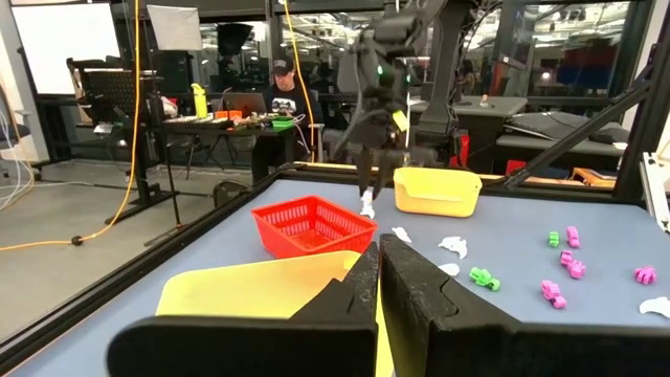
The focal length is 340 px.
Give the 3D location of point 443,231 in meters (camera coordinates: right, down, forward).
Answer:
(0.171, 0.065, 0.551)

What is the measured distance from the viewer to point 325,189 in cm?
74.8

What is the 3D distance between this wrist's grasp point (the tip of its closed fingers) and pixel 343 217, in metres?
0.381

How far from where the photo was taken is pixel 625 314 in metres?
0.362

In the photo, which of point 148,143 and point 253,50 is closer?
point 148,143

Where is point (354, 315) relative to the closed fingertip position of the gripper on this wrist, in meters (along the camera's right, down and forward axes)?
(-0.007, 0.003, -0.050)

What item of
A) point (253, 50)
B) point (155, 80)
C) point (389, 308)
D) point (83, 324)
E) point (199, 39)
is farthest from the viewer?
point (253, 50)

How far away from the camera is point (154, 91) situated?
214.8 centimetres

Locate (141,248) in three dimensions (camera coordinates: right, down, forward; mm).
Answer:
(-1282, 370, 2202)

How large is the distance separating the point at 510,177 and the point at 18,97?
4.824 m

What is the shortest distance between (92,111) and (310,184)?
221.0cm

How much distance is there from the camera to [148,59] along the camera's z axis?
92.08 inches

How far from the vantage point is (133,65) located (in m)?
2.087

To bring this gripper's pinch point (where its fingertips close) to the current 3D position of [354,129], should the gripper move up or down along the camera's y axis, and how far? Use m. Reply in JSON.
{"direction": "up", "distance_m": 0.107}

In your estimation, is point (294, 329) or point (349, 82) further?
point (349, 82)

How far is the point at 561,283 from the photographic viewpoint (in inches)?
16.37

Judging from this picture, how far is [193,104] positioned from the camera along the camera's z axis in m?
2.582

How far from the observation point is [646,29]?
10.266 ft

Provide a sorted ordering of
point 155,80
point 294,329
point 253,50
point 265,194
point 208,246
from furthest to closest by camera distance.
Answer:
point 253,50, point 155,80, point 265,194, point 208,246, point 294,329

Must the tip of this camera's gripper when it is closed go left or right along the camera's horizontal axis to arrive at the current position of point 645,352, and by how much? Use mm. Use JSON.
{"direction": "right", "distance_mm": 21}

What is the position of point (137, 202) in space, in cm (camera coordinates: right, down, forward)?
(-175.5, 9.2, 295.0)

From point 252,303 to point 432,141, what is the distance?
514 mm

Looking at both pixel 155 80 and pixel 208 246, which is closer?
pixel 208 246

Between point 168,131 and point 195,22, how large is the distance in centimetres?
132.0

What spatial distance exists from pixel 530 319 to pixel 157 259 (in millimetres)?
455

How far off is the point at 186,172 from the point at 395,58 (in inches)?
149.51

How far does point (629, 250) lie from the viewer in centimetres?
49.1
